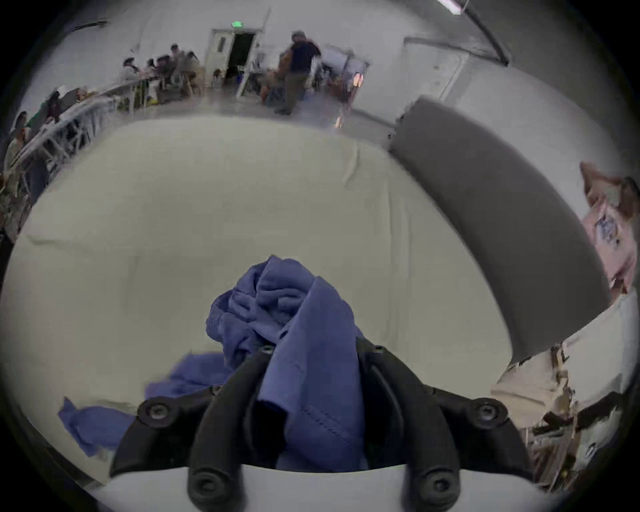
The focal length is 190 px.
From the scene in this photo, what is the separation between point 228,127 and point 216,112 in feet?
8.229

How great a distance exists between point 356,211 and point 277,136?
535 mm

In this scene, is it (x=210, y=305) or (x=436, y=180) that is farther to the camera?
(x=436, y=180)

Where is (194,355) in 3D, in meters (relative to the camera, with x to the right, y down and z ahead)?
(-0.174, 0.137, 0.203)

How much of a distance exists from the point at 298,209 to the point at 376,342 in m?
0.347

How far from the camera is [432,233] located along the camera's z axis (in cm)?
62.6

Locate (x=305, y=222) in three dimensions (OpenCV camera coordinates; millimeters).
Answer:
(-34, -80, 437)

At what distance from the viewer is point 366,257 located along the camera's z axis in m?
0.431

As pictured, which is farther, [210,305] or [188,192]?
[188,192]

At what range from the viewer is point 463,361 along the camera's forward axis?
0.338m

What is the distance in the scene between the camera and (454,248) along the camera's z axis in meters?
0.630

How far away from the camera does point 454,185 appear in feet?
2.419

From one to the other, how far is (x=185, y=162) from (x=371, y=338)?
26.88 inches

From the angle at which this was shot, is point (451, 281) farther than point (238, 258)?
Yes

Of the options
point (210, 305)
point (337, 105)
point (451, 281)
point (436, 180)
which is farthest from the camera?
point (337, 105)

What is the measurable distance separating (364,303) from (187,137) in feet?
2.823

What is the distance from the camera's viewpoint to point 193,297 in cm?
25.7

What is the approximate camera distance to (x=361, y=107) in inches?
216.79

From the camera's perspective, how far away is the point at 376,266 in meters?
0.426

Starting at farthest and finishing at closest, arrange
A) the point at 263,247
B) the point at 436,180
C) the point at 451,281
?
the point at 436,180 → the point at 451,281 → the point at 263,247

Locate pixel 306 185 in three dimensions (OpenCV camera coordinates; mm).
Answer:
(-42, -211, 536)

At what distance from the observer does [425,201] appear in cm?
79.6

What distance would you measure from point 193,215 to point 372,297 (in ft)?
1.364
